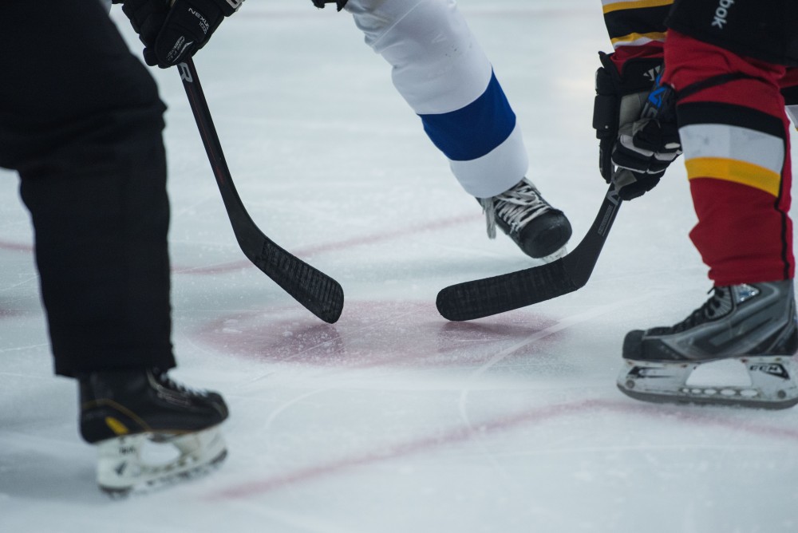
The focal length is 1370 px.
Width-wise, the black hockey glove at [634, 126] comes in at 0.5 ft.
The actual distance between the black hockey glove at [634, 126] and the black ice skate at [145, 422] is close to 3.7 ft.
